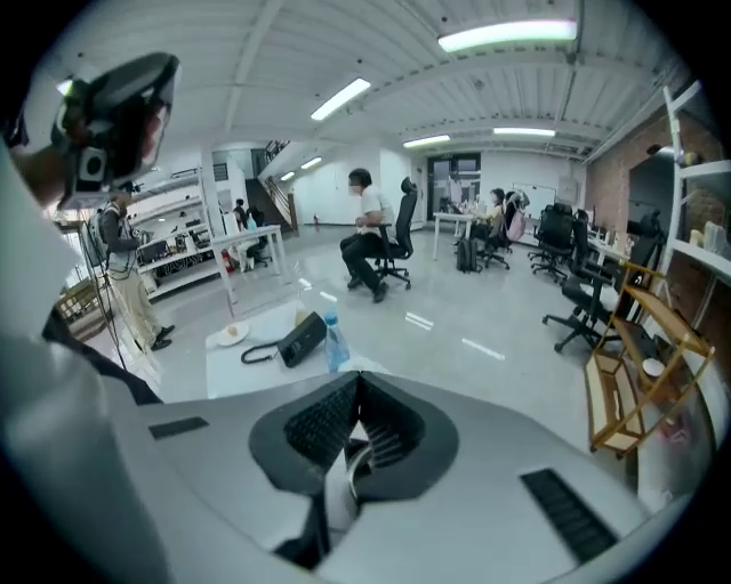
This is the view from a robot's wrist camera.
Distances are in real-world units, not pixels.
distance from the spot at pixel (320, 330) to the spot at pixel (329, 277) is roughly 6 feet
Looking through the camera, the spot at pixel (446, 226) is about 18 feet away.
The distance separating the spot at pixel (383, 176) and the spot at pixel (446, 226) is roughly 9 feet.
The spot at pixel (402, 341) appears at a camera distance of 4 feet.
